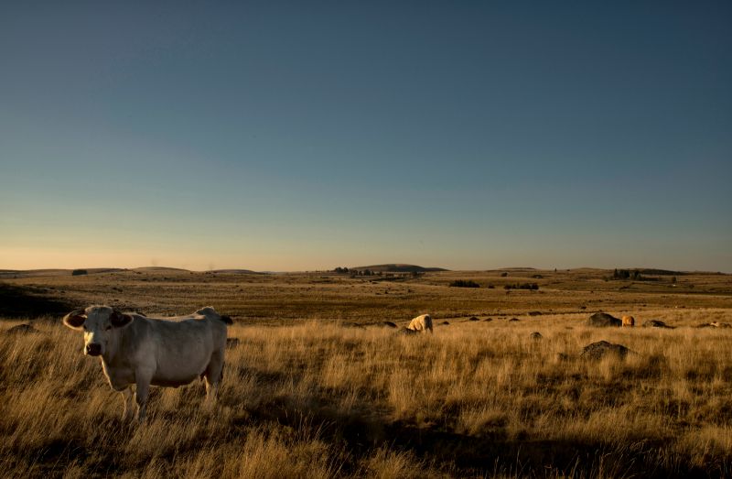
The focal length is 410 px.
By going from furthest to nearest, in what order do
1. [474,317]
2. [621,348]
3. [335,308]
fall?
[335,308] > [474,317] > [621,348]

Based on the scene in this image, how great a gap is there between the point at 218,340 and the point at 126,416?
6.12 ft

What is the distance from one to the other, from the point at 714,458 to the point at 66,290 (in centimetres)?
7549

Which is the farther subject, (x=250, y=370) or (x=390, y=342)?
(x=390, y=342)

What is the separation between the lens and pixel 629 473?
5.04 m

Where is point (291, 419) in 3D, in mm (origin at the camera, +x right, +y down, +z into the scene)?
(-1182, 2856, 6555)

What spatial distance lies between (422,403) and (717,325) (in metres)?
27.7

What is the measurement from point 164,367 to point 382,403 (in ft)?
12.5

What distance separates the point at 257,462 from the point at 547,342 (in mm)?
12140

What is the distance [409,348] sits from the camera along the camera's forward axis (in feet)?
42.4

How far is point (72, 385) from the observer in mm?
7605

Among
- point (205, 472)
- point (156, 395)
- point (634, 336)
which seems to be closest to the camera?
point (205, 472)

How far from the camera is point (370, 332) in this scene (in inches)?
661

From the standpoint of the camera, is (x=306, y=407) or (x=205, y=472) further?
(x=306, y=407)

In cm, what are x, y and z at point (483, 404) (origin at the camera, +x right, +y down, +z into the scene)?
(214, 300, 754)

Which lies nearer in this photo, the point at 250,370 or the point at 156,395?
the point at 156,395

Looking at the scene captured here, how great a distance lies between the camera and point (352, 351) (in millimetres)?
12438

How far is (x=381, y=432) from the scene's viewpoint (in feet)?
19.8

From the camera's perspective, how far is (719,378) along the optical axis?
9.02 metres

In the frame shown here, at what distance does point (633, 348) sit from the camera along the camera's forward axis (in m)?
12.8

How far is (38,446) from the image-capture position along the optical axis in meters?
4.99

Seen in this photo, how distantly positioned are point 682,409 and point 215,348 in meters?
8.41

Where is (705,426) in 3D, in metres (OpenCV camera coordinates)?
(5.36, 2.95, 6.54)
